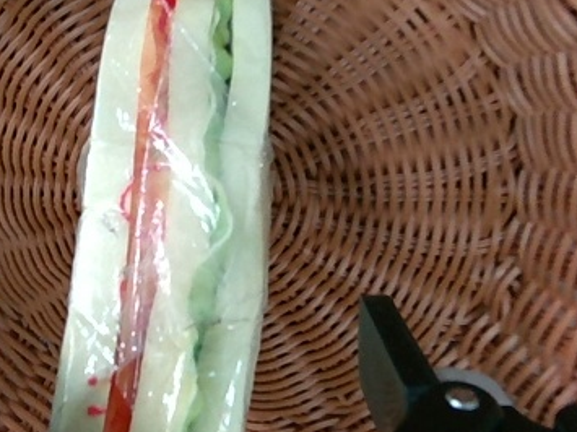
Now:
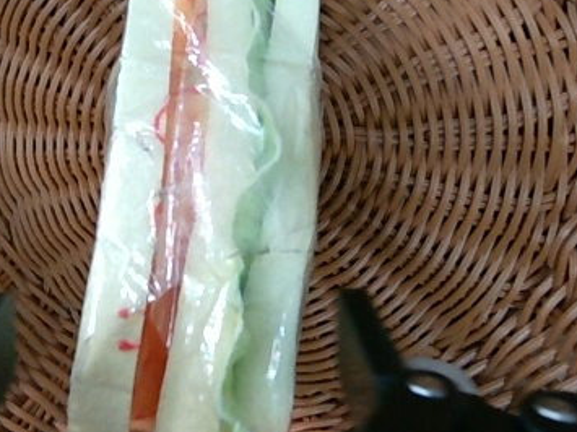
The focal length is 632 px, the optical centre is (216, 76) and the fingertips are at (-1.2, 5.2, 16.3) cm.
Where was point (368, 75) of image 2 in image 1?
[319, 134]
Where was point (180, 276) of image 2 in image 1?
[142, 346]
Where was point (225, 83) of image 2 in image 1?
[184, 164]
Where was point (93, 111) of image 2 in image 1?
[67, 163]
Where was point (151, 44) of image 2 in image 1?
[118, 126]
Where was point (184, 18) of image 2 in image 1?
[147, 101]
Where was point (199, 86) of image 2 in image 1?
[160, 164]
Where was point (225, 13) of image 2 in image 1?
[184, 96]
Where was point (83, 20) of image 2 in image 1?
[57, 80]
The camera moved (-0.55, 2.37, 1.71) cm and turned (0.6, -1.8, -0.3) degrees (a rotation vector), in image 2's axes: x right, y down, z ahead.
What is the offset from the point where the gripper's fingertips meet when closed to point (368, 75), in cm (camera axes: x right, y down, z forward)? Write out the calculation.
Match in image 1: (319, 134)
Lens distortion: small
With the camera's turn undone = (319, 134) rotated by (-0.6, 1.8, 0.3) degrees = (339, 142)
Disparity in y = 142 − 75 = 67 px
Pixels from centre = 142 − 76 = 66 px
Depth = (focal length × move down − pixels from centre × move ahead) / disparity = (632 × 2.37 − 66 × 1.71) / 67 = (1497.84 − 112.86) / 67 = 1384.98 / 67 = 20.7 cm
Right of the camera = (x − centre x) × depth / focal length = (368 − 216) × 20.7 / 632 = 5.0 cm
Down from the camera = (y − centre y) × depth / focal length = (75 − 76) × 20.7 / 632 = 0.0 cm
From the fingertips = (right, down, depth) − fingertips = (5.0, 0.0, 20.7) − (-1.2, 5.2, 16.3) = (6.2, -5.2, 4.4) cm
Between the fingers? no
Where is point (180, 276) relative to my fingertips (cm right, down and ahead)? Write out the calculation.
Match in image 1: (142, 346)
Lens distortion: small
With the camera's turn undone = (142, 346) rotated by (-0.6, 1.8, 0.3) degrees = (160, 353)
Disparity in y = 353 − 276 = 77 px
Pixels from centre = 353 − 76 = 277 px
Depth = (focal length × move down − pixels from centre × move ahead) / disparity = (632 × 2.37 − 277 × 1.71) / 77 = (1497.84 − 473.67) / 77 = 1024.17 / 77 = 13.3 cm
Right of the camera = (x − centre x) × depth / focal length = (180 − 216) × 13.3 / 632 = -0.8 cm
Down from the camera = (y − centre y) × depth / focal length = (276 − 76) × 13.3 / 632 = 4.2 cm
From the fingertips = (right, down, depth) − fingertips = (-0.8, 4.2, 13.3) − (-1.2, 5.2, 16.3) = (0.4, -1.0, -3.0) cm
Between the fingers? maybe
